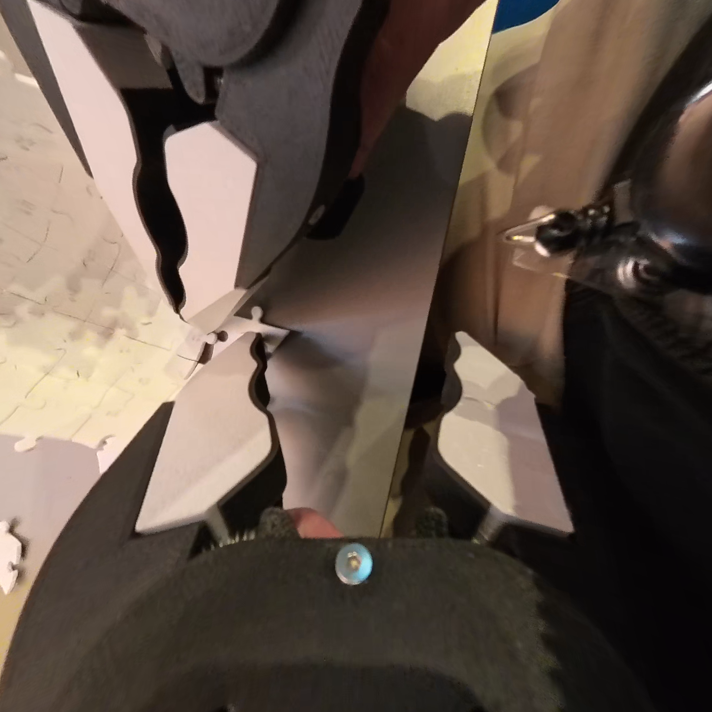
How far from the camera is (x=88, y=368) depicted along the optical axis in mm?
131

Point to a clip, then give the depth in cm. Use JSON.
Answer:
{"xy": [559, 231], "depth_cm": 4.9}

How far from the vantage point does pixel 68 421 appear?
4.74 inches

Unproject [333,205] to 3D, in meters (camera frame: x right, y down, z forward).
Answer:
(-0.008, -0.051, 0.102)

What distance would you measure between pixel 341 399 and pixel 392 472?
3.9 centimetres

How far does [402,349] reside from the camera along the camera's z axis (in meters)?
0.133

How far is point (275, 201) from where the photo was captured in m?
0.067

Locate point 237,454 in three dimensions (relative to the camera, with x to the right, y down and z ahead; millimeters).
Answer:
(-28, 23, 71)

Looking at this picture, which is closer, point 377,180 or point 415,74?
point 415,74

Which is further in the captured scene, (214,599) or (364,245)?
(364,245)

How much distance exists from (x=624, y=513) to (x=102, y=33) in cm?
15.4

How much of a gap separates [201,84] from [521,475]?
0.103 meters

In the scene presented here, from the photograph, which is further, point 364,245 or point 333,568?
point 364,245

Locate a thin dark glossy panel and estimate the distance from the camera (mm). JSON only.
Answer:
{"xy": [346, 269], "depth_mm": 139}

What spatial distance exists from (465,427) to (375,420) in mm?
60

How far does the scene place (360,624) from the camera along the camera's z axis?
0.139ft

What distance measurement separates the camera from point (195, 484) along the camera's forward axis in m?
0.065

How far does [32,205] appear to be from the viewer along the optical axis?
110mm

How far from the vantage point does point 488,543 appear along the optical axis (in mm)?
63
